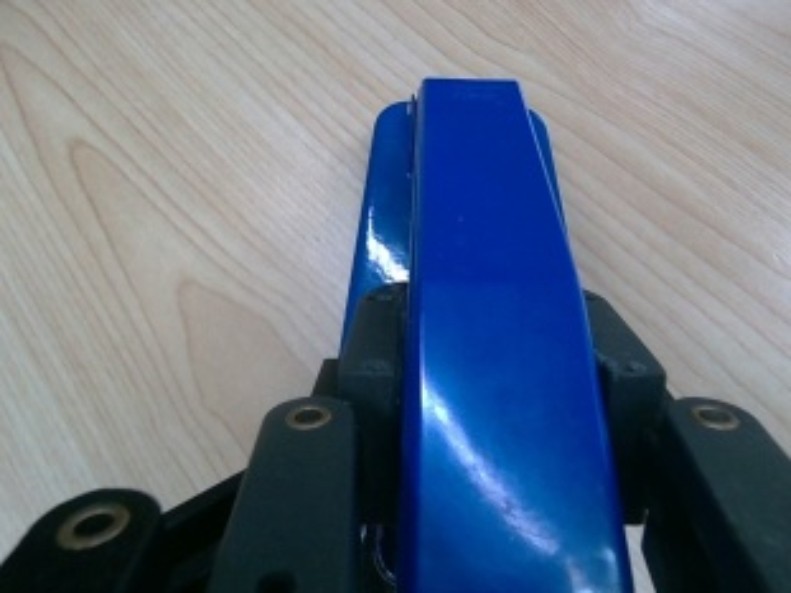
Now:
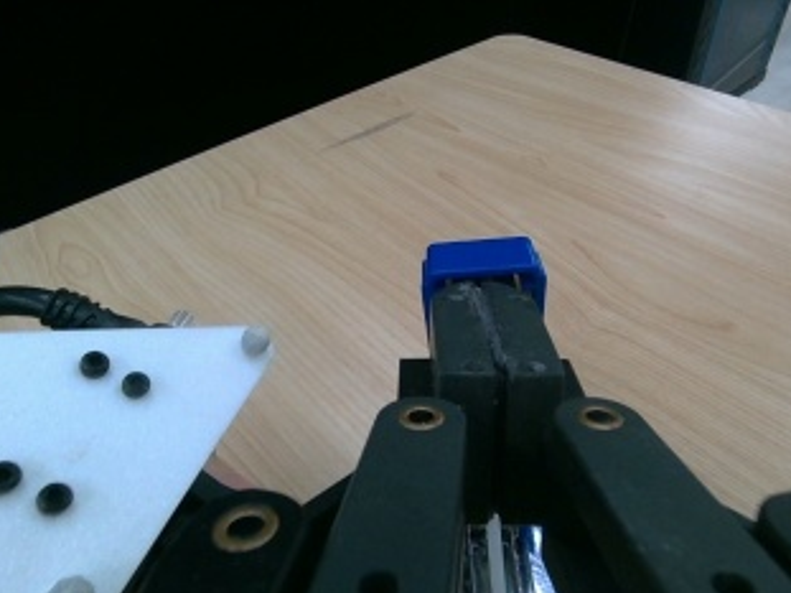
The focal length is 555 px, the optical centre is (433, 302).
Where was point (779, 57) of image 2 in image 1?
out of view
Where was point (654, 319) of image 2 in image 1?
[728, 25]
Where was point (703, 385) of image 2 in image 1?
[787, 111]
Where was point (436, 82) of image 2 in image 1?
out of view
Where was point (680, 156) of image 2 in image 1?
out of view
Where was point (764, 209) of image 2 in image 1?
out of view
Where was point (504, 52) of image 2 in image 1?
out of view
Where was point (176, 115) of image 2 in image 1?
out of view
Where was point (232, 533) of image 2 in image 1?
on the gripper
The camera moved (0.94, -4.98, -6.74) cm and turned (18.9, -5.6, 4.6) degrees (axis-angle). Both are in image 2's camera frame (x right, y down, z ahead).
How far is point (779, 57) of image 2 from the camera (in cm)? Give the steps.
Match in image 1: out of view, so can't triangulate
Depth by eye: about 195.6 cm
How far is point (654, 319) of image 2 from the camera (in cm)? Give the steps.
Match in image 1: (728, 25)
Lens distortion: small
With the camera's turn undone = (728, 25) rotated by (-18.9, 5.6, -4.6) degrees = (749, 196)
Shift in y = 196 - 319 = -123 px
Pixels from centre = 196 - 302 = -106 px
Depth = (focal length * move down - pixels from centre * move ahead) / shift = (555 * (-4.98) - (-106) * (-6.74)) / (-123) = (-2763.9 - 714.44) / (-123) = -3478.34 / (-123) = 28.3 cm
